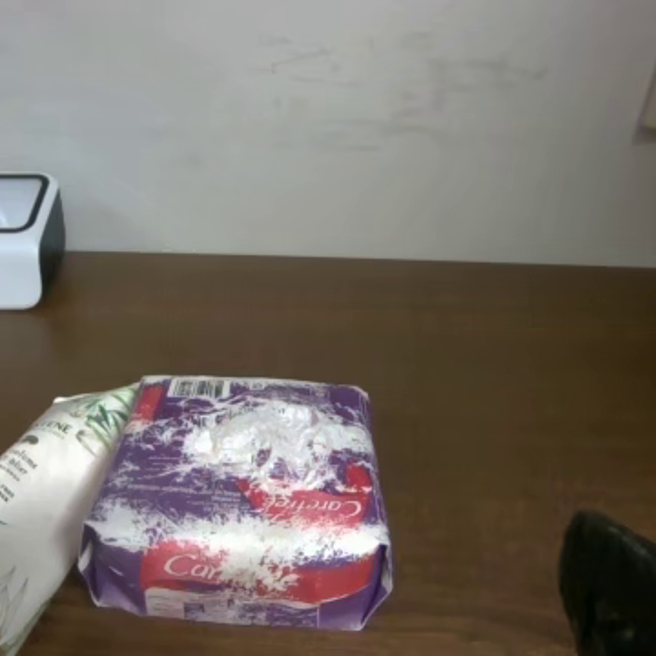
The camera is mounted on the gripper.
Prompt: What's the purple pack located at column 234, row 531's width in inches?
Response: 4.8in

